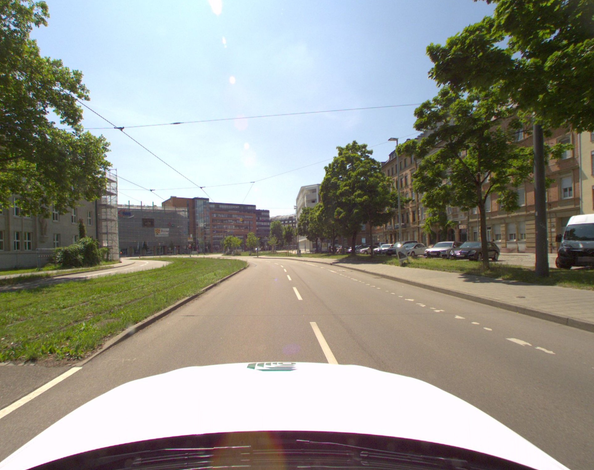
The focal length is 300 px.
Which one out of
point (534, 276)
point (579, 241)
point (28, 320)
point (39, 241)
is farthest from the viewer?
point (39, 241)

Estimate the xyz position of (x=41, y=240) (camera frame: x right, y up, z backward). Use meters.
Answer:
(-28.38, -0.60, -30.54)

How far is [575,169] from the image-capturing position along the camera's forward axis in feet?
92.6

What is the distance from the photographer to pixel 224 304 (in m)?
8.38

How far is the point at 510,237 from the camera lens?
116 ft

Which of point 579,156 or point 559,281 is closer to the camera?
point 559,281

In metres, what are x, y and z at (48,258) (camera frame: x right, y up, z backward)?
(-28.68, -2.64, -31.68)

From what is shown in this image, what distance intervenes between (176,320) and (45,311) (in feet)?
12.7

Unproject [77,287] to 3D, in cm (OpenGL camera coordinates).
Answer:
(-991, -232, -1245)

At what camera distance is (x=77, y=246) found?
1201 inches

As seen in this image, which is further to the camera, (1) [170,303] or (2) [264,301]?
(2) [264,301]

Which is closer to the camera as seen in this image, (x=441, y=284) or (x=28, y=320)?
(x=28, y=320)

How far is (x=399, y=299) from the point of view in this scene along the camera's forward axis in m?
9.44

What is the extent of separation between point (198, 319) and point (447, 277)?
36.8 ft

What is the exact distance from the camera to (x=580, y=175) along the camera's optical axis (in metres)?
27.8

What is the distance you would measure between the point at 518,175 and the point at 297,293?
1254 cm

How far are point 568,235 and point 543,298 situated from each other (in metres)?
9.44

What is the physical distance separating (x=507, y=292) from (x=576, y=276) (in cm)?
406

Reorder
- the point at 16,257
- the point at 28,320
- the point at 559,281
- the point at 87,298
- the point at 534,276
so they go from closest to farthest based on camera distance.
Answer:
the point at 28,320
the point at 87,298
the point at 559,281
the point at 534,276
the point at 16,257

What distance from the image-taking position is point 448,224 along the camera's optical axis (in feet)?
150

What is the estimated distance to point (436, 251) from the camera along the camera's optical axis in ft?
81.0

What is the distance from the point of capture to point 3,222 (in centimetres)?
2664

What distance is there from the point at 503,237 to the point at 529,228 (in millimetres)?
3464
